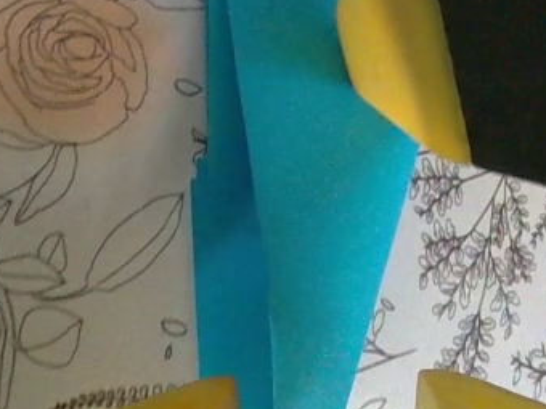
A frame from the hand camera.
Q1. Can you tell how far the folded teal paper at (299, 193) is from the camera, in metres? Leave out the unit.
A1. 0.110

Q2. As seen in the photo, which lies farther from the camera: the point at (543, 95) or the point at (199, 122)?
A2. point at (199, 122)

Q3. How far is the point at (4, 334) from me, looking through this camera, in metres? Leave out the unit.
A3. 0.094

Q4. Camera-to-point at (389, 84) range, in metres? Leave out the unit.
A4. 0.084

Q5. How far away does the point at (505, 311) sit from the point where this was shot, in metres? Leave out the unit.
A5. 0.142

Q6. Could you estimate how far the point at (304, 396) is from the camera, in metres? Leave out the unit.
A6. 0.114

